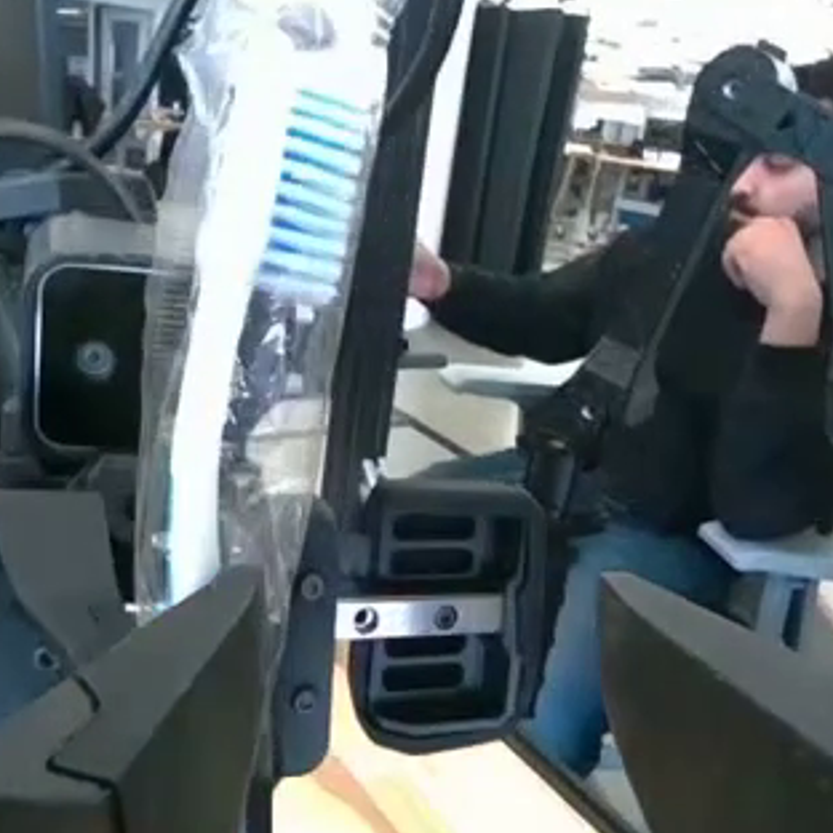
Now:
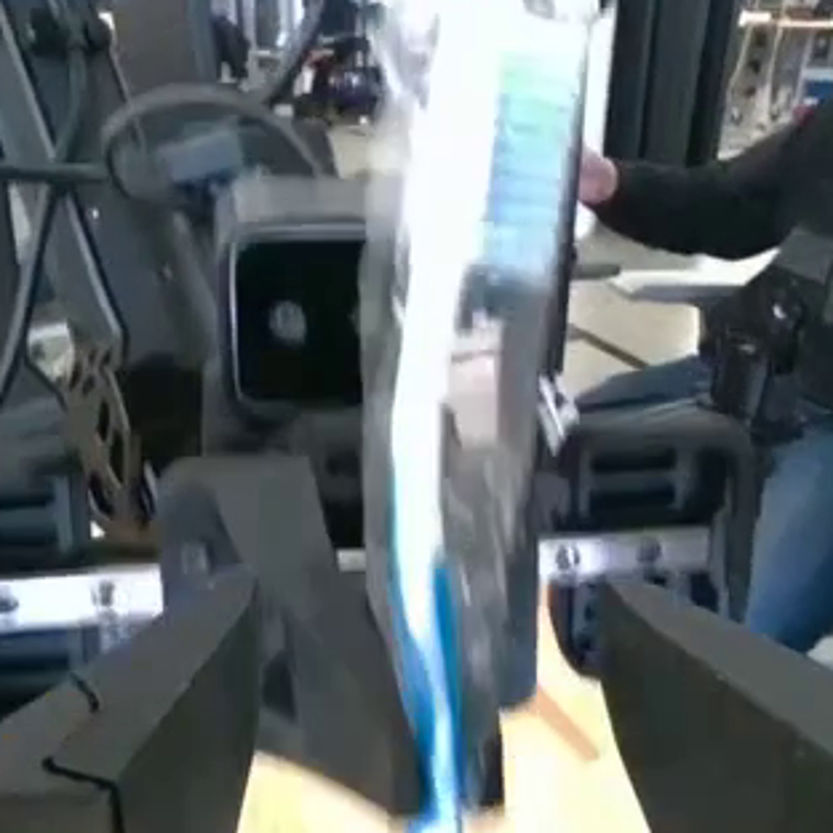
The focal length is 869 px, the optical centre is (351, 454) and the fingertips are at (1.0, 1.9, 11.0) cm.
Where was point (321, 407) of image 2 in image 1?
[124, 450]
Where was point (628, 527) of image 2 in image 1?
[427, 592]
